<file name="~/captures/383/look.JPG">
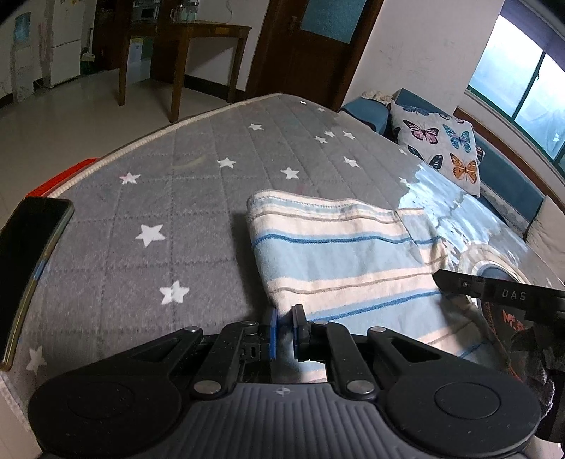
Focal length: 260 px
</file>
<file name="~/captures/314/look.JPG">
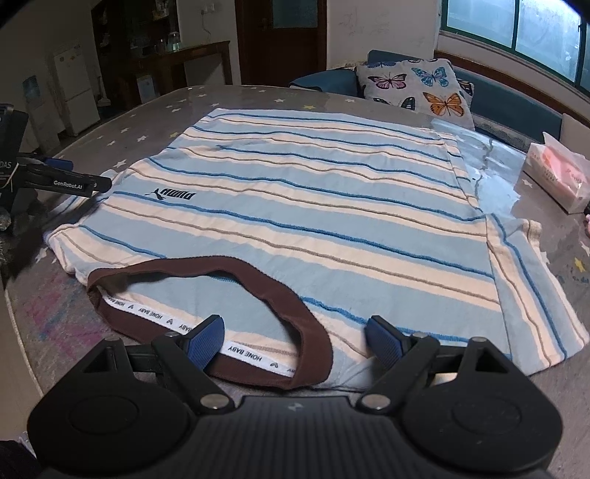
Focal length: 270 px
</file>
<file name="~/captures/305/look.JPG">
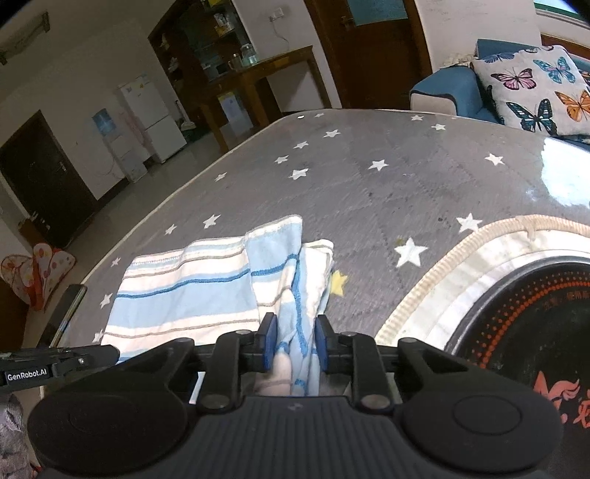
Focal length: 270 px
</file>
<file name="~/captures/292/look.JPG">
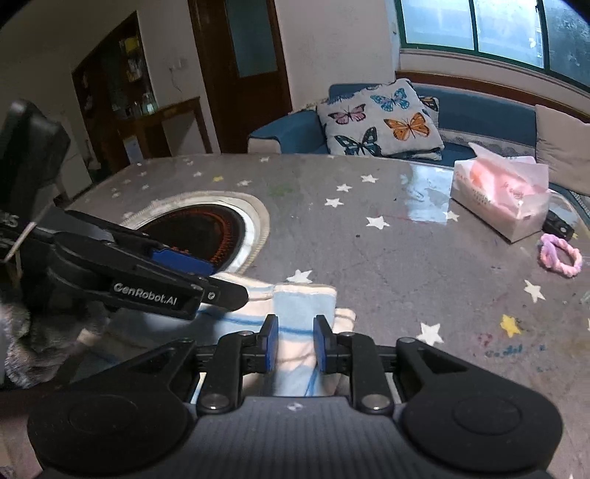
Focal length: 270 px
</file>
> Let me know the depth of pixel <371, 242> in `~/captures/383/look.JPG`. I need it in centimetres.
22.9 centimeters
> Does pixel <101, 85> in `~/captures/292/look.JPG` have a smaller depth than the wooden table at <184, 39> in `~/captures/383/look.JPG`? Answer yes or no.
no
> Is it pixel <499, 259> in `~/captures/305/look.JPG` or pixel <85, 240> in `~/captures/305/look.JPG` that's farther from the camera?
pixel <85, 240> in `~/captures/305/look.JPG`
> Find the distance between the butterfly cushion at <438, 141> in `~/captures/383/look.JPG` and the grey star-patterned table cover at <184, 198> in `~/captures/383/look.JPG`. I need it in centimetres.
153.6 centimeters
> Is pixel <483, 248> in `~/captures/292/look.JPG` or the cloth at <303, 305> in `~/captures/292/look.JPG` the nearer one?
the cloth at <303, 305> in `~/captures/292/look.JPG`
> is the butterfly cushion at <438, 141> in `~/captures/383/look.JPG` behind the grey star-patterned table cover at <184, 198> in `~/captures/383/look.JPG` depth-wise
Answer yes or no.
yes
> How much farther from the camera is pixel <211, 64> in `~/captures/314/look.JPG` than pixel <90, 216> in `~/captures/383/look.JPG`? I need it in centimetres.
198.4 centimeters
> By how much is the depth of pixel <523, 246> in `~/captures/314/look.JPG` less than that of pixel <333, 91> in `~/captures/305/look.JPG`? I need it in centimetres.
189.0 centimeters
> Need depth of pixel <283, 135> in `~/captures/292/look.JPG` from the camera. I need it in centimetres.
127.7 centimeters
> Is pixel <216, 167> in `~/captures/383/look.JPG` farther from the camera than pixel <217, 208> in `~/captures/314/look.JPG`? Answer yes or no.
yes
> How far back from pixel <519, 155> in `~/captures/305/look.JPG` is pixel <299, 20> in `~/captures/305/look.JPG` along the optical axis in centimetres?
142.1 centimeters
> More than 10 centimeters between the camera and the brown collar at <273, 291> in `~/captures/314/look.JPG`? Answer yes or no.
yes
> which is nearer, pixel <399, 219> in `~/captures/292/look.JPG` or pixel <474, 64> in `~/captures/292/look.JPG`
pixel <399, 219> in `~/captures/292/look.JPG`
